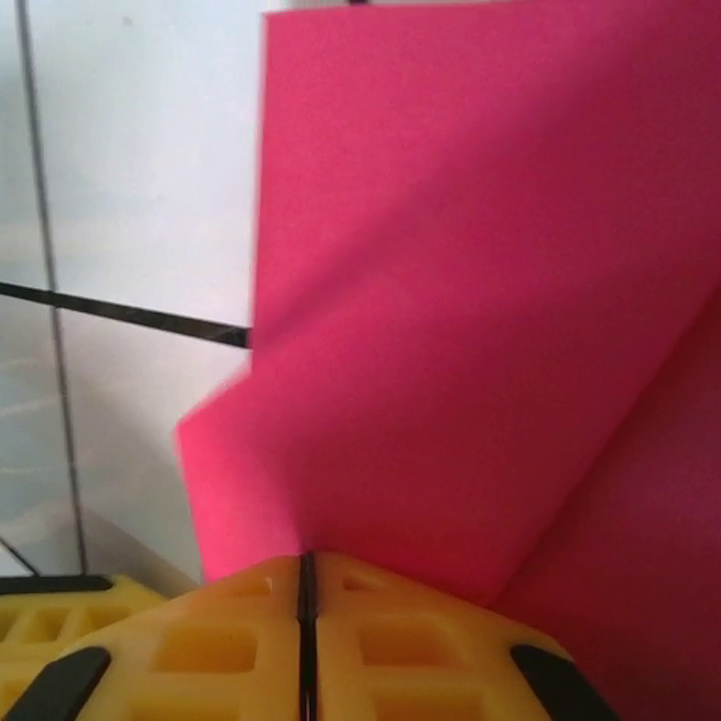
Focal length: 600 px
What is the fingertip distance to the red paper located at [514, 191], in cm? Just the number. 6.4
